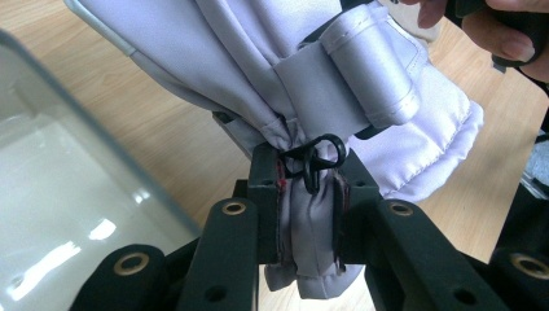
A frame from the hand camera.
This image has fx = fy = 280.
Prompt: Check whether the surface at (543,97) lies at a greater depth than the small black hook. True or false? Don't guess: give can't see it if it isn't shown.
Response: True

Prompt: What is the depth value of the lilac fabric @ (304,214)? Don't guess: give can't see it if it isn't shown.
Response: 8.9 centimetres

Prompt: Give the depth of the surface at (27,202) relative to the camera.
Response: 21.6 centimetres

